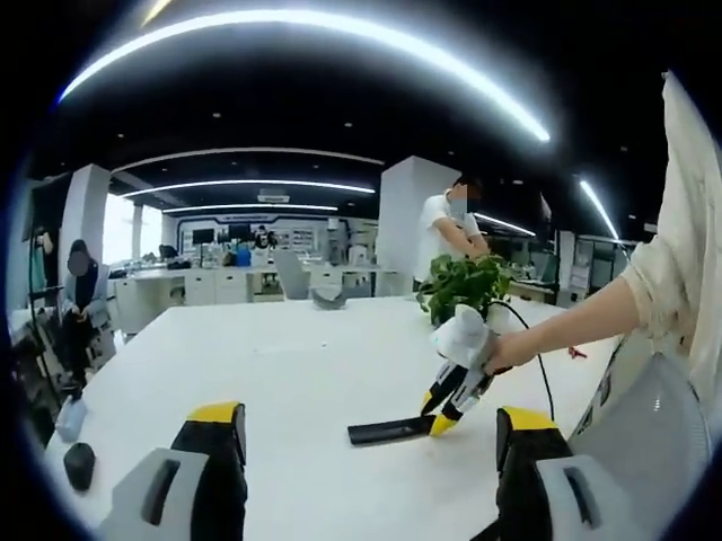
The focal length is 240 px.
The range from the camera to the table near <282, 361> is 54.8 centimeters.
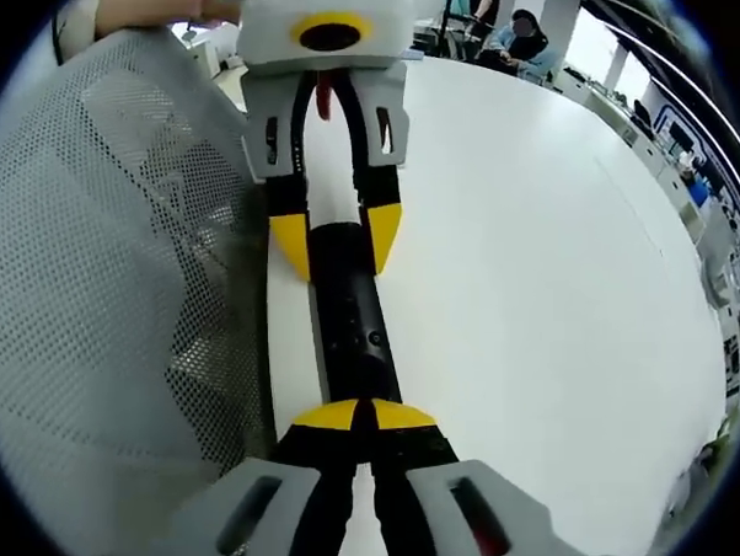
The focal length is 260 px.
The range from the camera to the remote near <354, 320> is 15.4 centimeters.
